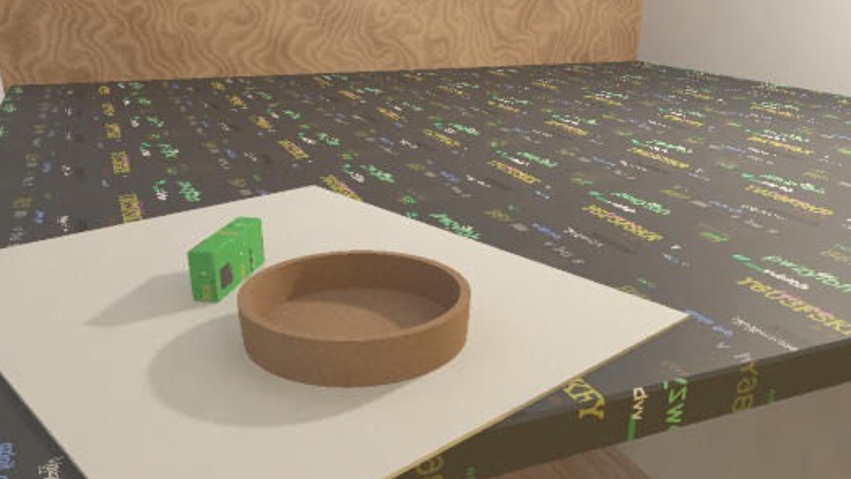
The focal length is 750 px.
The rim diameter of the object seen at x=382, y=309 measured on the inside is 10.3 centimeters.
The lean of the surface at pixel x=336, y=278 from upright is 3 degrees.
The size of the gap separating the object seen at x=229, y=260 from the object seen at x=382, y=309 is 2.9 centimeters.
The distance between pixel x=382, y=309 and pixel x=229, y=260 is 9.2 centimeters.
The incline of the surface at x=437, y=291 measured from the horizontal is 86 degrees.
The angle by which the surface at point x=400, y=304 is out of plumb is 90 degrees.
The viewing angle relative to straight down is 71 degrees.
